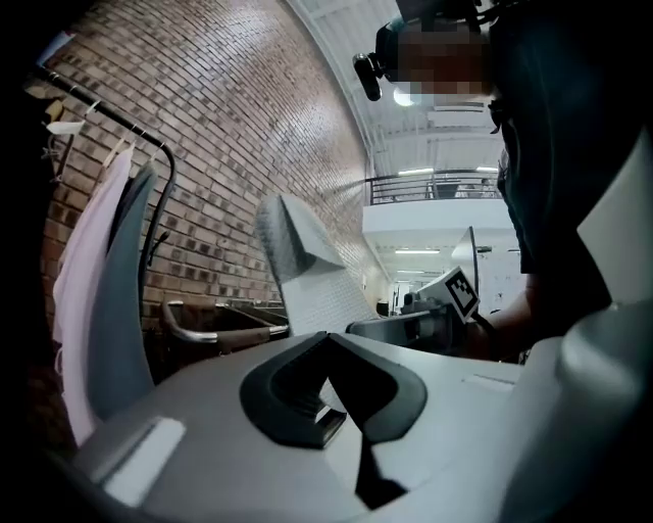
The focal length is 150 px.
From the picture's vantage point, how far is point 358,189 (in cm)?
305.9

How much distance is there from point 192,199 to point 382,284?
5879mm

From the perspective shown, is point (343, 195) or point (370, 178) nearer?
point (343, 195)

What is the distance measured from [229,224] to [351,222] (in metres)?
2.143

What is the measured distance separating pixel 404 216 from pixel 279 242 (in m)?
3.300

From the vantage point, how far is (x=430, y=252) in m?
3.931

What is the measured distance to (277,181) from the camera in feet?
3.373

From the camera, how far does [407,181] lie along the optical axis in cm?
320.7

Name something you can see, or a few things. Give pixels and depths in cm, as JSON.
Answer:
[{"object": "slipper", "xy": [307, 267], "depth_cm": 19.4}]

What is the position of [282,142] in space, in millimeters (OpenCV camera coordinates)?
(-367, -950, 1039)

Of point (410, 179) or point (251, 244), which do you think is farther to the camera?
point (410, 179)

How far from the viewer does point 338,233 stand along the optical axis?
206.6 centimetres

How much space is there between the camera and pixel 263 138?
869mm

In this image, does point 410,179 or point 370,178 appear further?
point 370,178

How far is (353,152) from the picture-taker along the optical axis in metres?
2.854

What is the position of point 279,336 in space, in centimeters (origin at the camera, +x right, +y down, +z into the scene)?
(-15.3, 24.1, 44.5)

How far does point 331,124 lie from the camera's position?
1.885 m

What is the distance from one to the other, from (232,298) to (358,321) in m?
0.795
